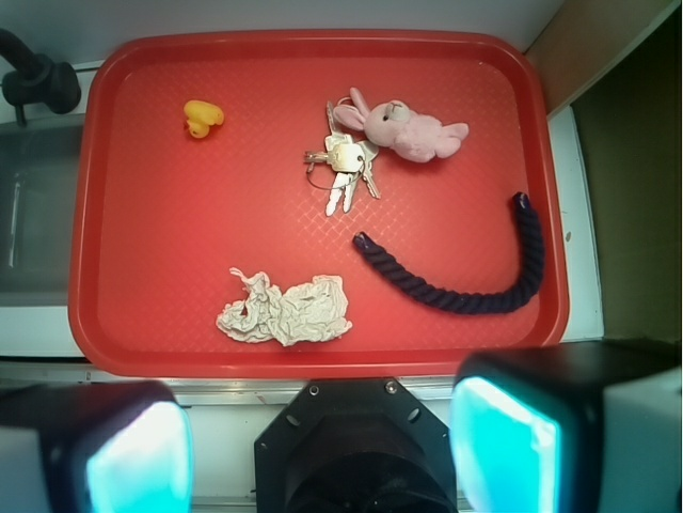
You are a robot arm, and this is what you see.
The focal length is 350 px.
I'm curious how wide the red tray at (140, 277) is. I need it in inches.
15.9
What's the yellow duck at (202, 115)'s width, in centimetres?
3.0
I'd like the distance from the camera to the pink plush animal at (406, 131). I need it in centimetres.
27.2
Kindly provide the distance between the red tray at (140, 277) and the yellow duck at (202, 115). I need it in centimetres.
14.4
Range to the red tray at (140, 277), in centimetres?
28.7
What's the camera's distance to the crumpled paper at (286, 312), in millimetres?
260
